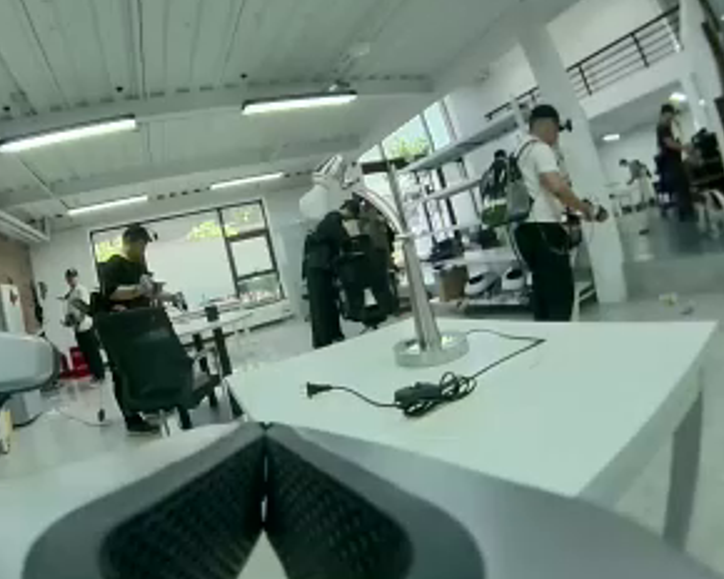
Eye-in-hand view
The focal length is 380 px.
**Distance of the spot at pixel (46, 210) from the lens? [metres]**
3.40 m.

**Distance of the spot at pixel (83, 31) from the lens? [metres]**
1.68 m.

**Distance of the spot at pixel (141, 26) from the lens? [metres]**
1.88 m.

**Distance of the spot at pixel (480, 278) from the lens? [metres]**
4.12 m.

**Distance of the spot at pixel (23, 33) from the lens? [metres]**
1.42 m.

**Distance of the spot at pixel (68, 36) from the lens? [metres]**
1.65 m.

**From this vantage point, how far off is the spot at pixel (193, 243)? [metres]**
4.07 m.

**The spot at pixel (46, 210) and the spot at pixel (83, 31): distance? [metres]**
2.73 m.

